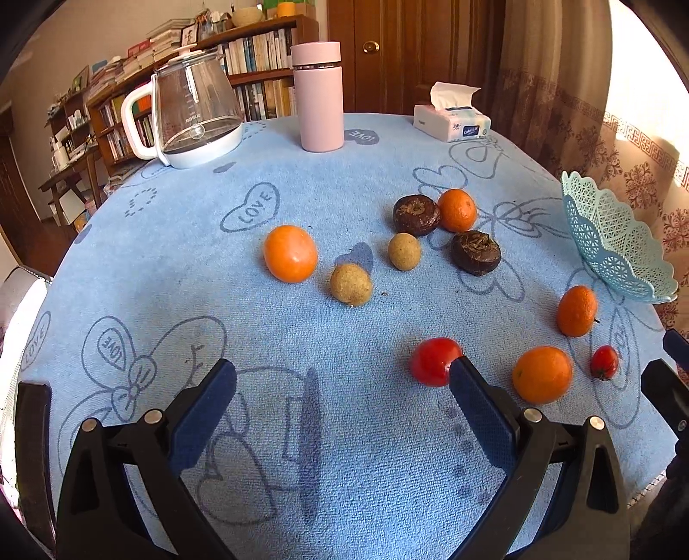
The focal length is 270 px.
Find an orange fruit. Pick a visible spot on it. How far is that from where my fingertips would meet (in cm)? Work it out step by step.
Where the fingertips would meet: at (341, 353), depth ≈ 13.1 cm
Orange fruit: at (290, 253), depth ≈ 16.9 cm
Forward = object depth - fingertip depth = 16.9 - 13.1 = 3.8 cm
Right of the fingertips ≈ -3.3 cm
Down from the fingertips ≈ -5.5 cm
Straight-line distance = sqrt(forward^2 + right^2 + down^2) = sqrt(3.8^2 + (-3.3)^2 + (-5.5)^2) = 7.5 cm
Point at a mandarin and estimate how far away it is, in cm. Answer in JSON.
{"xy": [457, 209], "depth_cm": 20.4}
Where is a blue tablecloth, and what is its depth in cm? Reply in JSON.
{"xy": [344, 451], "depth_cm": 11.4}
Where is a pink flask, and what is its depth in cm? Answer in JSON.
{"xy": [317, 96], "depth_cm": 27.7}
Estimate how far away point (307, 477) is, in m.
0.105
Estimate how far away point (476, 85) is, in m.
0.874
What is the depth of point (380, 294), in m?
0.181
